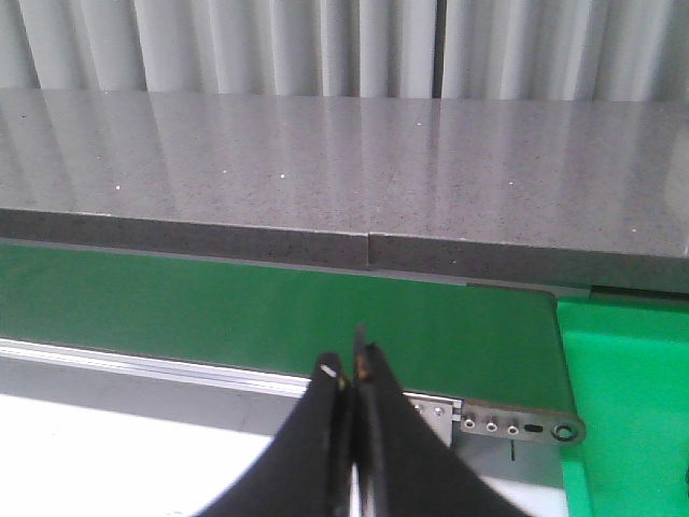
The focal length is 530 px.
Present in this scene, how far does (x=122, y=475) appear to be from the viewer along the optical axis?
415mm

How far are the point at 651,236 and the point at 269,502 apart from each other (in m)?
0.561

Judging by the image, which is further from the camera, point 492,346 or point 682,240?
point 682,240

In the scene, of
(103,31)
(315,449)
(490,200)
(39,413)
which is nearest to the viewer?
(315,449)

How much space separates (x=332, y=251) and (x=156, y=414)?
0.759ft

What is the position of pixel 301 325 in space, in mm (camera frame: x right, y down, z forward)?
(-34, 69, 458)

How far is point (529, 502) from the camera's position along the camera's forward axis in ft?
1.253

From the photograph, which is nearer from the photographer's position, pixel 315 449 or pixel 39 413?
pixel 315 449

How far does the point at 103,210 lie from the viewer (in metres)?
0.629

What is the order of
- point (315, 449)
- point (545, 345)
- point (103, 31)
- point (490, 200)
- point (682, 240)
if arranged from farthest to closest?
point (103, 31) > point (490, 200) > point (682, 240) > point (545, 345) > point (315, 449)

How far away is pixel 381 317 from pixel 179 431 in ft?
0.647

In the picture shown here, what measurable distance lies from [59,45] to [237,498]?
4.751ft

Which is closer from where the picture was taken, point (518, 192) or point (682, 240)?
point (682, 240)

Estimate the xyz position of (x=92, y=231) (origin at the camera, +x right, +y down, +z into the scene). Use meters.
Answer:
(-0.294, -0.018, 0.630)

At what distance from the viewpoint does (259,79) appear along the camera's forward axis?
3.946 ft

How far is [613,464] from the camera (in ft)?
1.329

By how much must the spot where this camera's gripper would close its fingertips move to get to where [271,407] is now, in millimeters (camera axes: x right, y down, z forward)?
(-64, 111, 355)

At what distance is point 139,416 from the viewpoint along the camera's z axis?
46.8 cm

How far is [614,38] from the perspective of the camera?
39.33 inches

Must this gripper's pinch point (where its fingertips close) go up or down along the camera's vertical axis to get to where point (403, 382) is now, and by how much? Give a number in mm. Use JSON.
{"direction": "down", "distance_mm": 69}

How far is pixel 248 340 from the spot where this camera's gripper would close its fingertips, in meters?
0.338

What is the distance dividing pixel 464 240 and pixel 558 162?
0.285 meters

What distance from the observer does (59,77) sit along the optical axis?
1.288 metres

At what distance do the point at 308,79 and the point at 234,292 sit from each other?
77.7cm

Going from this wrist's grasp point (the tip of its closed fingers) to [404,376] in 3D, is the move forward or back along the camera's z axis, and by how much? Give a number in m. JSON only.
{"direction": "forward", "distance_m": 0.284}

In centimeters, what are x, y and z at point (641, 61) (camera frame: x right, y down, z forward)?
(55.4, -34.0, 98.8)

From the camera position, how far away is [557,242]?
52.2 cm
